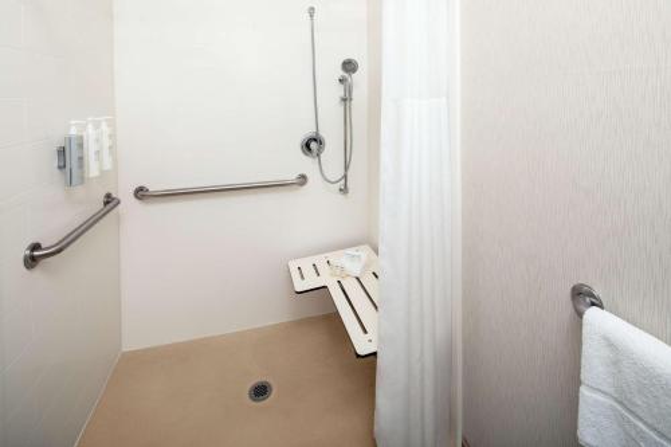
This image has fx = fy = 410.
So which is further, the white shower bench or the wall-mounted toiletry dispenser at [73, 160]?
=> the white shower bench
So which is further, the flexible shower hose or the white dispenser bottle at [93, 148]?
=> the flexible shower hose
